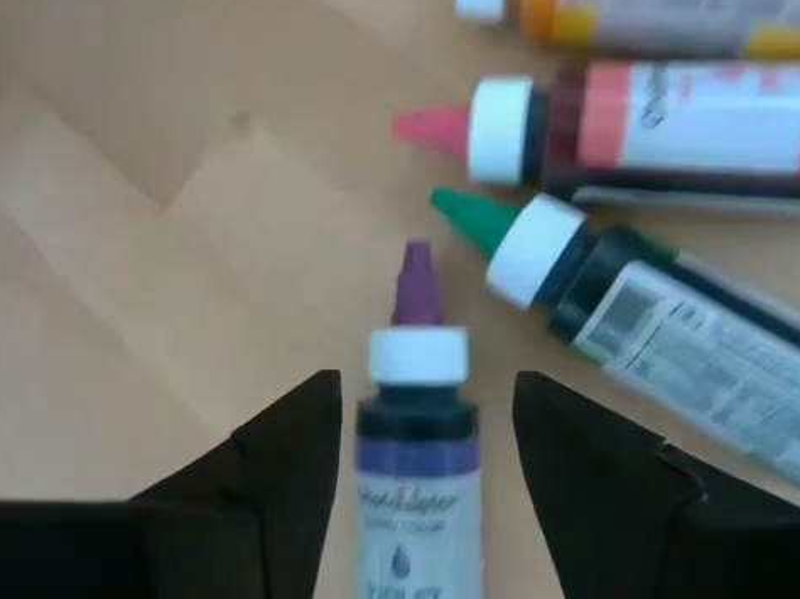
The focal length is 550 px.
Is the red bottle at column 709, row 134 sitting left or right of the fingertips?
Pretty sure it's right.
Is the closest approach of the TCP's axis to the purple-tipped bottle at column 417, row 434 within 0.0083 meters?
No.
Do you know how far the fingertips are from the green bottle at column 692, row 353? Roughly is fine.
It measures 0.06 meters.
